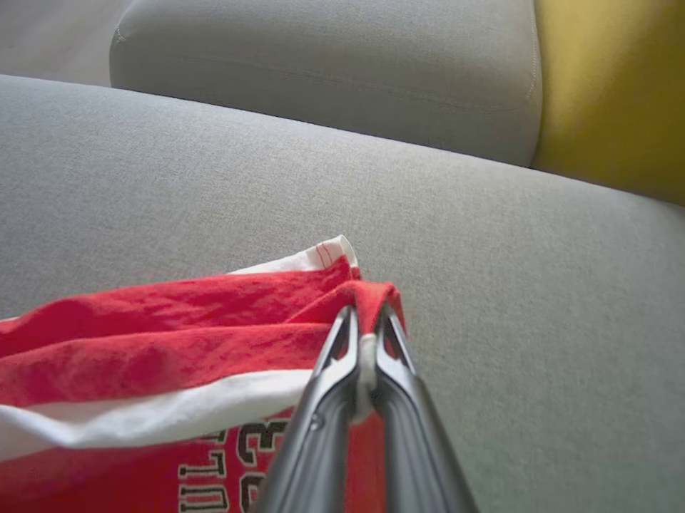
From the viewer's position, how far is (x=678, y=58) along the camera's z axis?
254 millimetres

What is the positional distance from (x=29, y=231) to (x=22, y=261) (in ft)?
0.078

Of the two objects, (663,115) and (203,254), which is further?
(663,115)

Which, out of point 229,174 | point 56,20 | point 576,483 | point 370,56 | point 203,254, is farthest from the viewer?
point 56,20

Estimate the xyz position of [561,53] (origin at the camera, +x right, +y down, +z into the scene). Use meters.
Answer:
(0.241, -0.225, 0.372)

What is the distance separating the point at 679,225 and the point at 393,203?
10.59 inches

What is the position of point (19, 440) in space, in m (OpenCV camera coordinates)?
(-0.128, 0.073, 0.140)

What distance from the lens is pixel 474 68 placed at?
1.424ft

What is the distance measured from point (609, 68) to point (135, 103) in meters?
0.427

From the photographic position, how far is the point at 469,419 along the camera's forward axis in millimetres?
194

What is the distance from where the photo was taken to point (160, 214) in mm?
254

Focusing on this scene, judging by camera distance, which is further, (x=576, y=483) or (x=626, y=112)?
(x=626, y=112)

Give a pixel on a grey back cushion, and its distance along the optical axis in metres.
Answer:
[331,79], 0.420 metres

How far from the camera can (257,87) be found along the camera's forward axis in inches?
17.08

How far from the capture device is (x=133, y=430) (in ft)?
0.450

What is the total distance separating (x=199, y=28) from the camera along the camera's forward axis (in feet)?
1.436

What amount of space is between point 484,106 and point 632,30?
16.3 cm

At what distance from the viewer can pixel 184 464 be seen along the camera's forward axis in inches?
5.58
